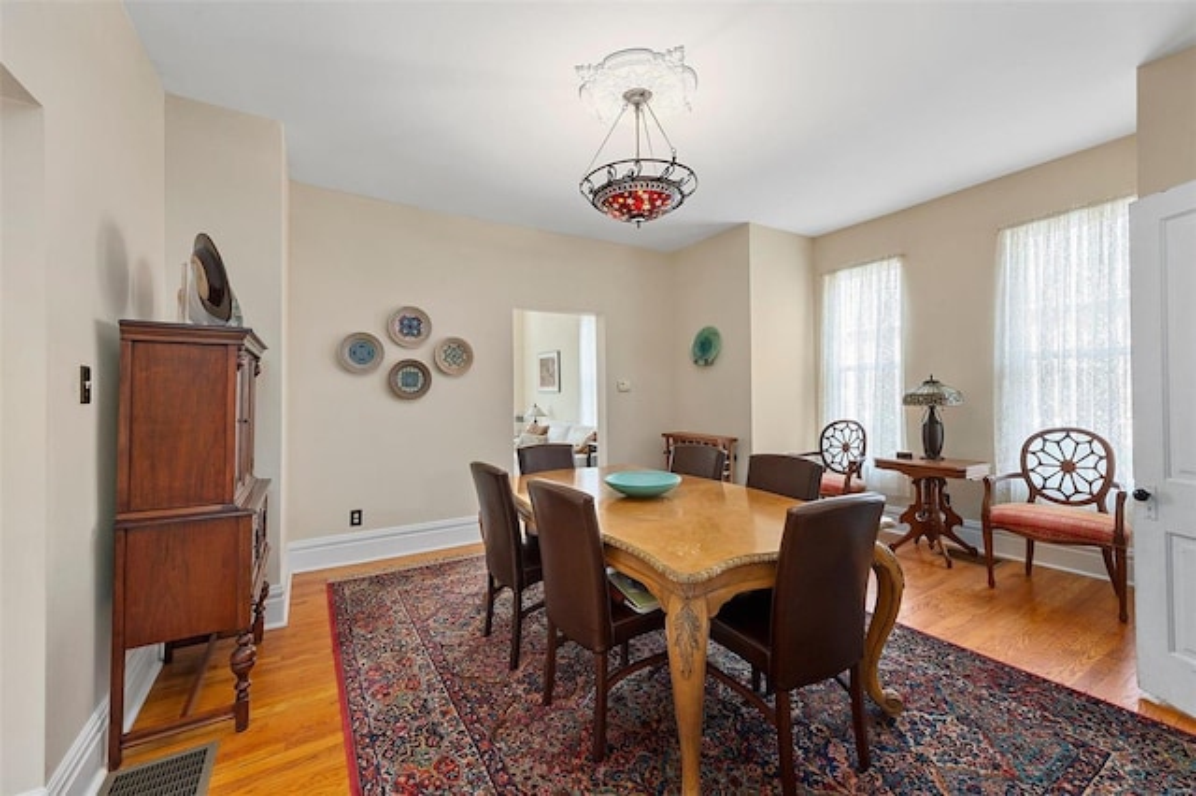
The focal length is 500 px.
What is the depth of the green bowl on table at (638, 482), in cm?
236.1
